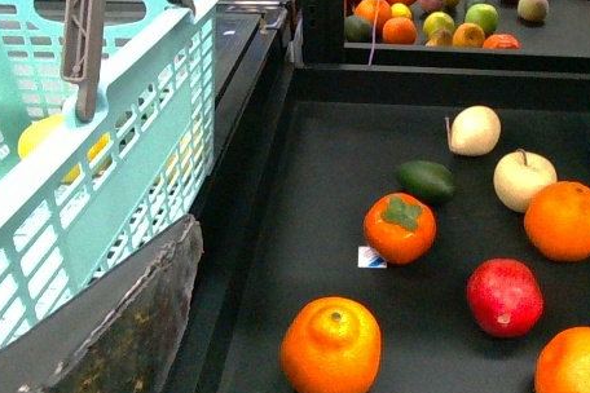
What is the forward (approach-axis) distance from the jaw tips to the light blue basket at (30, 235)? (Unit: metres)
About 0.100 m, forward only.
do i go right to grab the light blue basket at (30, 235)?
no
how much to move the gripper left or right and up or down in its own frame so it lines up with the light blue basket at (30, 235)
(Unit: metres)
Move the gripper 0.159 m to the left and 0.090 m down.
